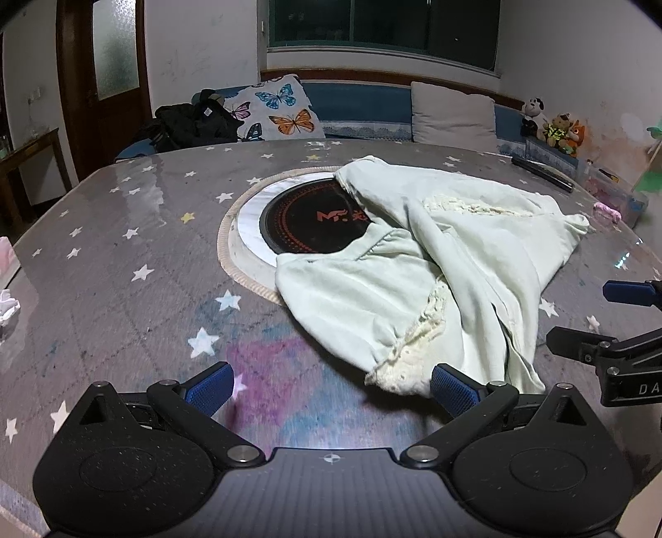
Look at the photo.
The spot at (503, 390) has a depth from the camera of 9.1 cm.
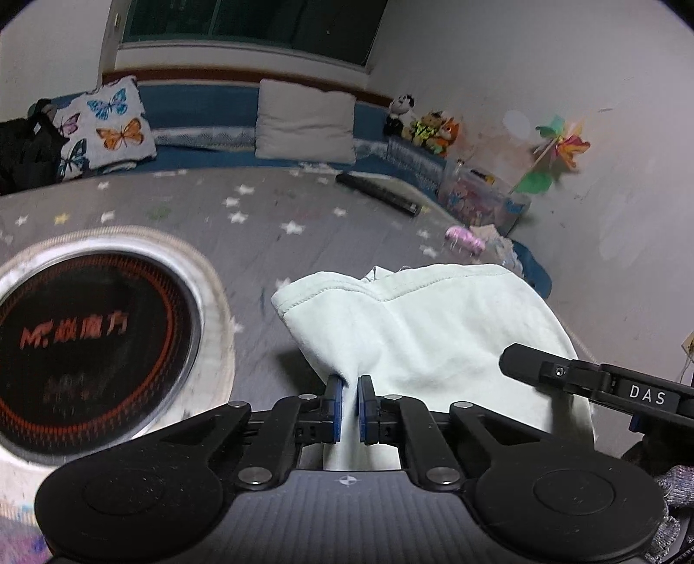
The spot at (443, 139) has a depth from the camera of 176.1 cm.
